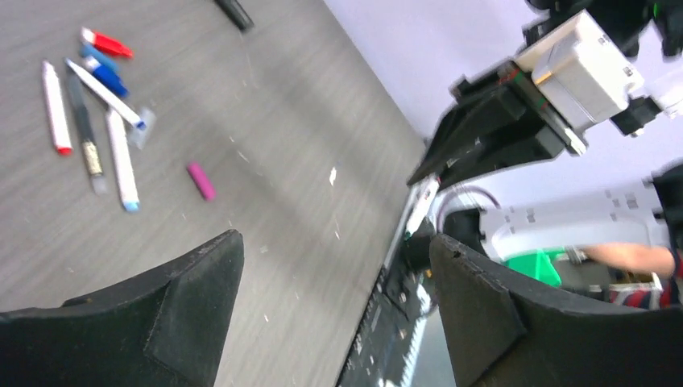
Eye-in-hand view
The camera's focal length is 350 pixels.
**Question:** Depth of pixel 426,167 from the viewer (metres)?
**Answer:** Estimated at 0.296m.

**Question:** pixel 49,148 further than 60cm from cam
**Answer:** no

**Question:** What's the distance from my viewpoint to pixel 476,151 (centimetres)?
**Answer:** Roughly 27.5cm.

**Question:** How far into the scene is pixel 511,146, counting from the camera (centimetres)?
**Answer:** About 24.3cm.

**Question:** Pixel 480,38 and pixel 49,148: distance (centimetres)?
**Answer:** Best guess: 63.6cm.

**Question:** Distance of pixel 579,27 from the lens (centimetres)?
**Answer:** Approximately 17.5cm.

